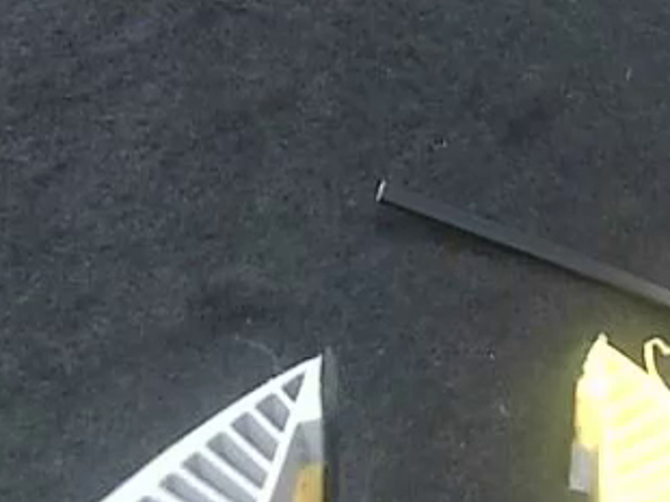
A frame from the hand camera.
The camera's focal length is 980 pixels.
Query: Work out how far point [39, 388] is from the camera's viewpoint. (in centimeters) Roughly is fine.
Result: 18 cm
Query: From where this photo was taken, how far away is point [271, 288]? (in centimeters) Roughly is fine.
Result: 20 cm
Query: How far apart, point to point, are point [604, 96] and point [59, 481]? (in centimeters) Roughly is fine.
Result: 16 cm
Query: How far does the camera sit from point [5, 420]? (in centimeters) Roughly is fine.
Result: 18 cm
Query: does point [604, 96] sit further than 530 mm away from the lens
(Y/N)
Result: N
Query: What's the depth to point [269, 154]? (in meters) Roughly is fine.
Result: 0.22 m
